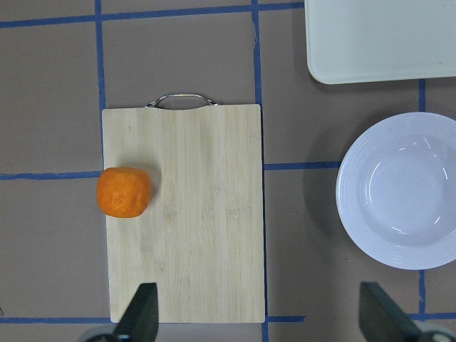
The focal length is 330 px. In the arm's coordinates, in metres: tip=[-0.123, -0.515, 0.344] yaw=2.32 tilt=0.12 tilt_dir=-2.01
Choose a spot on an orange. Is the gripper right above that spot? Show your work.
Orange: at (124, 188)
Going straight down, the gripper lands at: (250, 208)
Gap right in the image ≈ -0.167 m
Gap up in the image ≈ 0.038 m
Image right, in the arm's axes = (cos(yaw), sin(yaw)) = (cos(2.32), sin(2.32)) = (-0.681, 0.732)
Image up, in the arm's axes = (-sin(yaw), cos(yaw)) = (-0.732, -0.681)
Move = gap right × image right + gap up × image up = -0.167 × (-0.681, 0.732) + 0.038 × (-0.732, -0.681) = (0.086, -0.148) m
Target = tip + move = (-0.123, -0.515) + (0.086, -0.148) = (-0.037, -0.663) m
Distance to move = √(0.086² + (-0.148)²) = 0.171 m
Lined up (within 0.02 m)? 0.171 ≥ 0.02, so no
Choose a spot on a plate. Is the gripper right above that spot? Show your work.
Plate: at (396, 185)
Going straight down, the gripper lands at: (250, 208)
Gap right in the image ≈ 0.219 m
Gap up in the image ≈ 0.030 m
Image right, in the arm's axes = (cos(yaw), sin(yaw)) = (cos(2.32), sin(2.32)) = (-0.681, 0.732)
Image up, in the arm's axes = (-sin(yaw), cos(yaw)) = (-0.732, -0.681)
Move = gap right × image right + gap up × image up = 0.219 × (-0.681, 0.732) + 0.030 × (-0.732, -0.681) = (-0.171, 0.140) m
Target = tip + move = (-0.123, -0.515) + (-0.171, 0.140) = (-0.294, -0.375) m
Distance to move = √((-0.171)² + 0.140²) = 0.221 m
Lined up (within 0.02 m)? 0.221 ≥ 0.02, so no
